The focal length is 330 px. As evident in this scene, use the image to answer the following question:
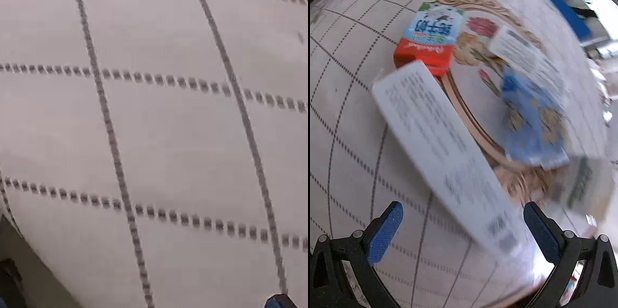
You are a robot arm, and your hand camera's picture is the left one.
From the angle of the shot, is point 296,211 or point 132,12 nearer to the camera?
point 296,211

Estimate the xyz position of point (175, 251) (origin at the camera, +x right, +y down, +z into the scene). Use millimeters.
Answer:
(9, 39, 128)

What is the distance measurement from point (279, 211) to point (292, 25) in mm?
84

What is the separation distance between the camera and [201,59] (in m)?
0.138

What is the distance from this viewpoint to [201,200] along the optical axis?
129 millimetres

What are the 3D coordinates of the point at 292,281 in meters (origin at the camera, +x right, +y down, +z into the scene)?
(0.059, 0.050, 0.120)

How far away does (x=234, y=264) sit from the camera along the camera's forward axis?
124 mm

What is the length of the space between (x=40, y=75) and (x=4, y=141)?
3.6 cm

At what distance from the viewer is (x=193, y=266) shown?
12.6 cm

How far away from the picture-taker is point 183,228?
12.9cm

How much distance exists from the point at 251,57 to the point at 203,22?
0.088ft

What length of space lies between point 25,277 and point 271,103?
963 millimetres

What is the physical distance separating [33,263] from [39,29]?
0.890m

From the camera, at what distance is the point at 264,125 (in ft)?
0.427

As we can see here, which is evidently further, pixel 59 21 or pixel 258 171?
pixel 59 21

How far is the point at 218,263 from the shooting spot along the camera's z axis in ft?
0.410

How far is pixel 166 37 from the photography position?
0.464 ft

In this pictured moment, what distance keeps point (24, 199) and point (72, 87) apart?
0.184 ft

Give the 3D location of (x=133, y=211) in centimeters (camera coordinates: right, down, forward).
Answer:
(-0.9, 2.4, 13.3)

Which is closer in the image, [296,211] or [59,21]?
[296,211]

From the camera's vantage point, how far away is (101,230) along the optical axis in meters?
0.135
